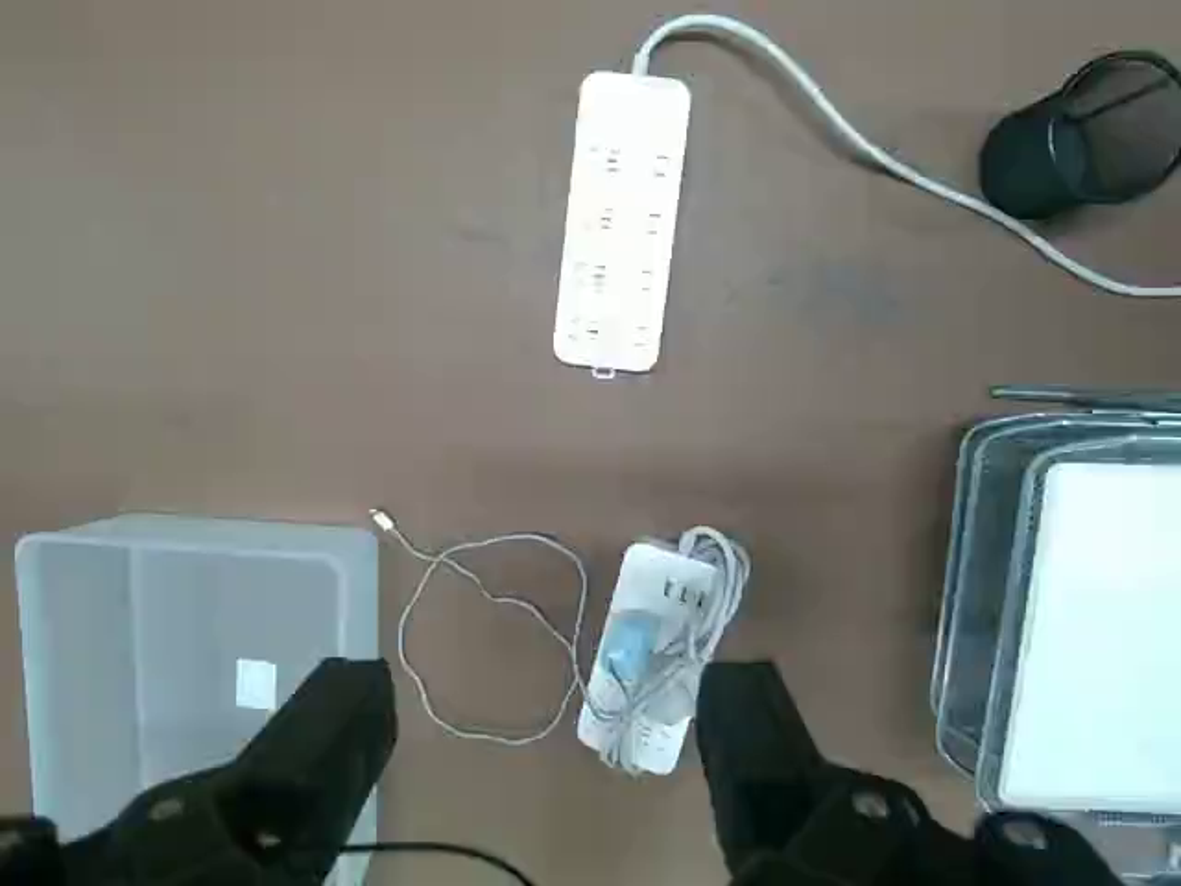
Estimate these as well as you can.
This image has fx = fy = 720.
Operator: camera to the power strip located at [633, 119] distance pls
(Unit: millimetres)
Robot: From where the picture was taken, the power strip located at [633, 119] is about 516 millimetres away.
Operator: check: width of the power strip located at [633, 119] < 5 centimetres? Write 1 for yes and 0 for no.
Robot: 0
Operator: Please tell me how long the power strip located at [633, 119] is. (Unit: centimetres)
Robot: The estimated length of the power strip located at [633, 119] is 22.0 centimetres.
